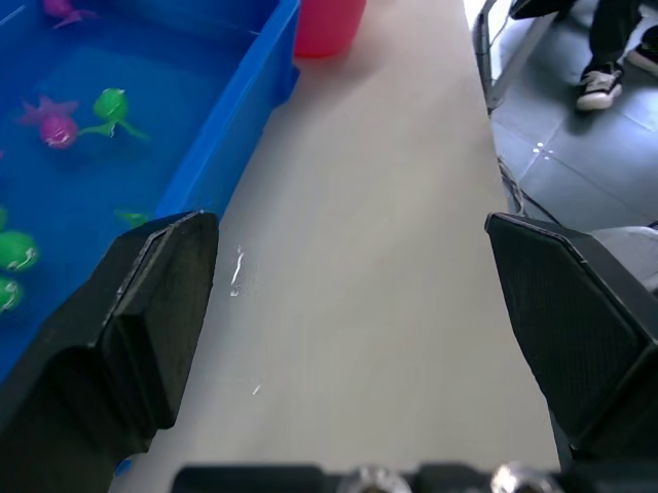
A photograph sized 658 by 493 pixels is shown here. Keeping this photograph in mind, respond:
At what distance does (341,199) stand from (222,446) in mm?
143

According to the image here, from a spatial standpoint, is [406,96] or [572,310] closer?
[572,310]

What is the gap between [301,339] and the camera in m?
0.20

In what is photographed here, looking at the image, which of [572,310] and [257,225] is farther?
[257,225]

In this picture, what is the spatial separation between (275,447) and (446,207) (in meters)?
0.17

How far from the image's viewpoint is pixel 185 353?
0.07m

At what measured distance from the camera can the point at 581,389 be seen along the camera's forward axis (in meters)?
0.07

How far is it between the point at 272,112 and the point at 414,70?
0.13 metres

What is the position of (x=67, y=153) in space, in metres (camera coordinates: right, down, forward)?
(-0.137, -0.049, 0.211)

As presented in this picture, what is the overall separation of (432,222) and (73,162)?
20.0 cm

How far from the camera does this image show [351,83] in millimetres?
298

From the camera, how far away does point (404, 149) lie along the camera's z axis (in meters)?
0.27

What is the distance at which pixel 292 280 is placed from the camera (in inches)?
8.28

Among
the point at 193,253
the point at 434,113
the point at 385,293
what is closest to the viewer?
the point at 193,253

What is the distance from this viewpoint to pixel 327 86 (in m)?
0.29

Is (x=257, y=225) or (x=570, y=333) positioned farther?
(x=257, y=225)

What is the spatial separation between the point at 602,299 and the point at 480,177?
0.22m

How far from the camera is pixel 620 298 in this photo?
0.200 ft

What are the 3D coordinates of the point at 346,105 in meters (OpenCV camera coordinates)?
(0.013, -0.099, 0.284)

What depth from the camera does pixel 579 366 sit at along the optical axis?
0.218 ft

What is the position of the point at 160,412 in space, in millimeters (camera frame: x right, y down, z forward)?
(-28, 28, 68)

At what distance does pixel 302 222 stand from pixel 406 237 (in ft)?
0.20

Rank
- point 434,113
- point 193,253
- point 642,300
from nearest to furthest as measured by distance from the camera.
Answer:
point 642,300, point 193,253, point 434,113
